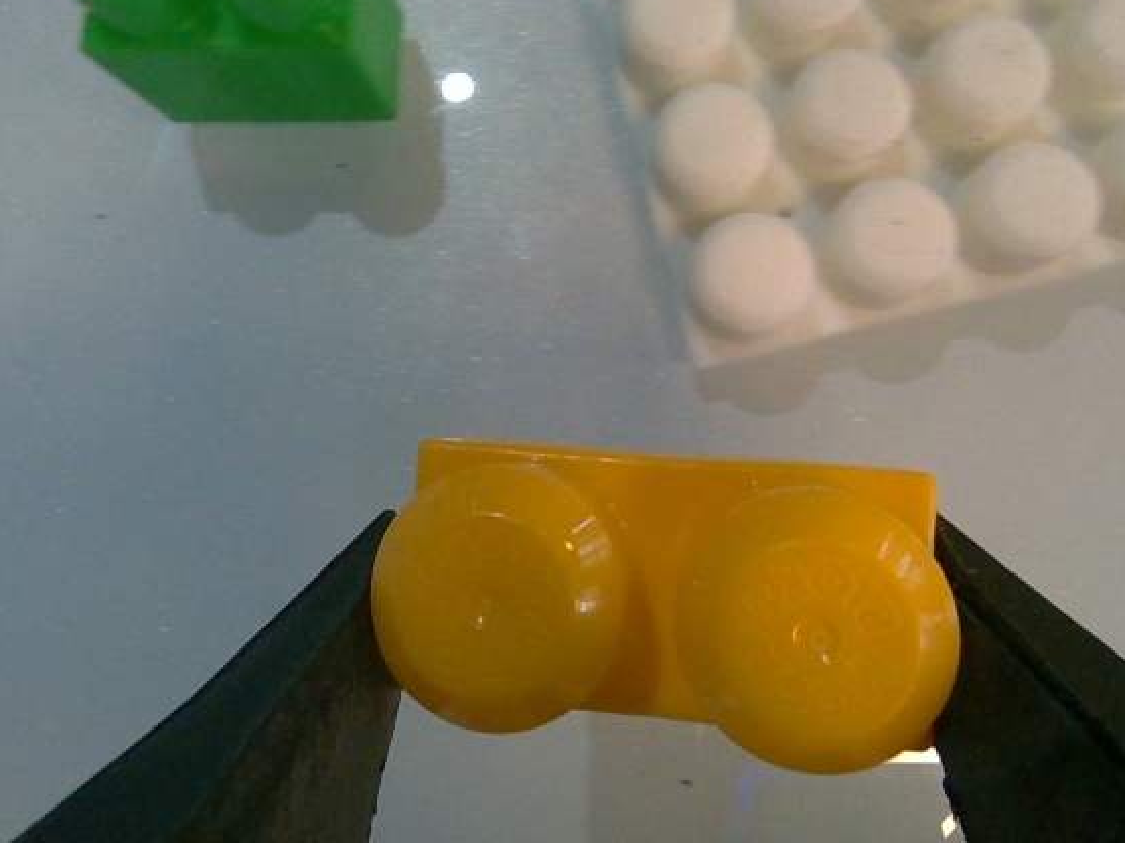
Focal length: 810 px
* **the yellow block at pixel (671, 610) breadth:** 2.8 centimeters
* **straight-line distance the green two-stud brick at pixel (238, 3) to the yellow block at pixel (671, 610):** 15.0 centimeters
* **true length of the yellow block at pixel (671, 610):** 5.7 centimeters
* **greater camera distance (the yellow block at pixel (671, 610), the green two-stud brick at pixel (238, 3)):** the green two-stud brick
